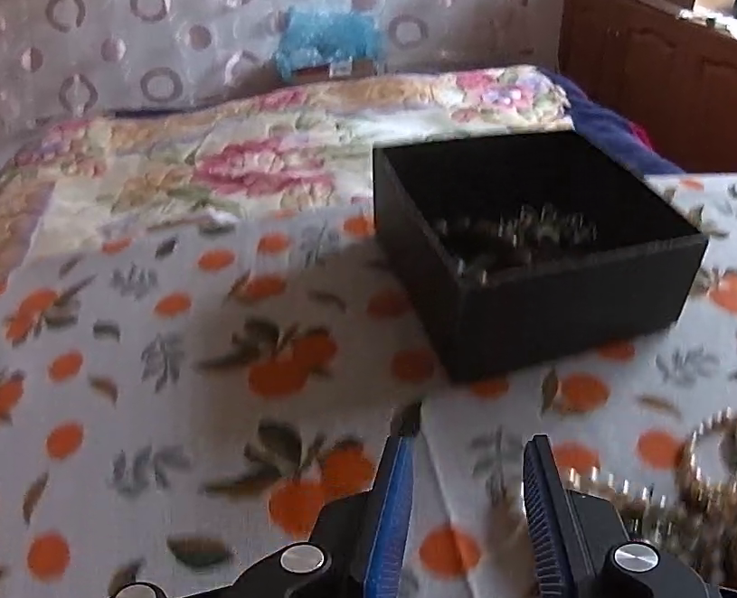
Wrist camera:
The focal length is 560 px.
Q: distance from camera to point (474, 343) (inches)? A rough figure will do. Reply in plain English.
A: From where the picture was taken, point (474, 343) is about 9 inches away.
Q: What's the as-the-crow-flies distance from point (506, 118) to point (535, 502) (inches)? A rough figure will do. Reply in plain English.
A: The 3D distance between point (506, 118) and point (535, 502) comes to 49 inches.
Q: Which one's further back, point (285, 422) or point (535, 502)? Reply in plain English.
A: Seen from the camera, of point (285, 422) and point (535, 502) the further one is point (285, 422).
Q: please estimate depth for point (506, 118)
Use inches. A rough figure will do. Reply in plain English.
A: Seen from the camera, point (506, 118) lies at a depth of 48 inches.
